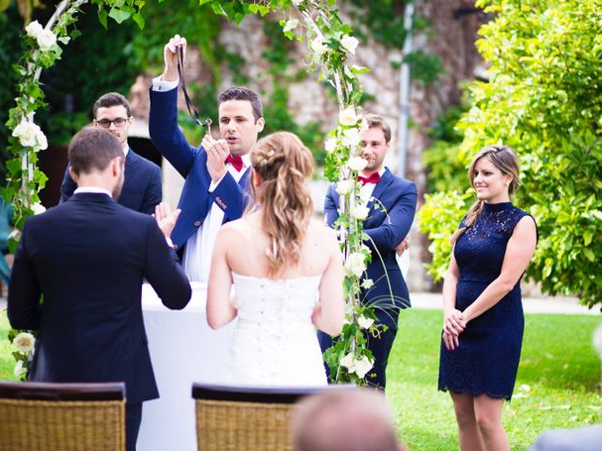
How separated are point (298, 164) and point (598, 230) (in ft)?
14.5

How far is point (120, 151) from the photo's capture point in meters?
3.48

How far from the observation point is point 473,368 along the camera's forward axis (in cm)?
465

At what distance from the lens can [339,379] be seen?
4.76 metres

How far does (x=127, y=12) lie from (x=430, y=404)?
409 cm

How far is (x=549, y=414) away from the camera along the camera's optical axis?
23.1 ft

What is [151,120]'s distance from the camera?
4.83m

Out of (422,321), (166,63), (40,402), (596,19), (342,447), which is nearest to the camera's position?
(342,447)

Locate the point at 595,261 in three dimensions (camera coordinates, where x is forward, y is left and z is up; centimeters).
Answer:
(735, -234, -28)

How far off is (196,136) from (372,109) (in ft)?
9.30

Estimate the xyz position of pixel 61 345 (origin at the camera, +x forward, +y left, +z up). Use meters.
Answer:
(3.40, 0.88, -0.44)

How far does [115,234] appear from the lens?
3345mm

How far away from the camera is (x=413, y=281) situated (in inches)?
581

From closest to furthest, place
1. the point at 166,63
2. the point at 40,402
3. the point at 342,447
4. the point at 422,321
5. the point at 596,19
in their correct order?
1. the point at 342,447
2. the point at 40,402
3. the point at 166,63
4. the point at 596,19
5. the point at 422,321

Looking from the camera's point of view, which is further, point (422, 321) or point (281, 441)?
point (422, 321)

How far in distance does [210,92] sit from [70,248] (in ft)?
36.2

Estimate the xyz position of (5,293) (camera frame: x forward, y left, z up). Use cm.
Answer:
(1269, 406, -94)

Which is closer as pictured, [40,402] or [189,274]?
[40,402]

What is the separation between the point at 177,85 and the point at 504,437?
2418 millimetres

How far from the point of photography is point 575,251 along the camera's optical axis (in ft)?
23.7

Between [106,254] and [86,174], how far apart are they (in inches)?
12.9

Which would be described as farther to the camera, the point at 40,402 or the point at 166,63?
the point at 166,63

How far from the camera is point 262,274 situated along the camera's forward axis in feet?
11.5
